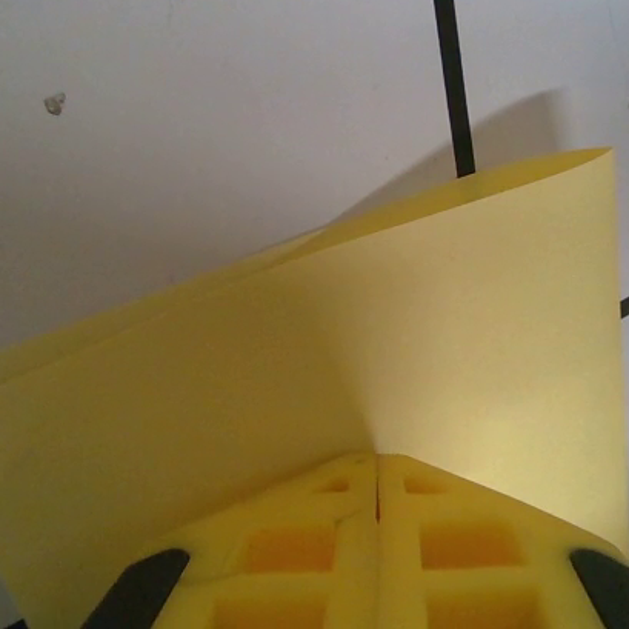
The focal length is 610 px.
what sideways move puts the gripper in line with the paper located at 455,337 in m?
0.013 m to the right.
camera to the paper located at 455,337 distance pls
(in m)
About 0.095 m.
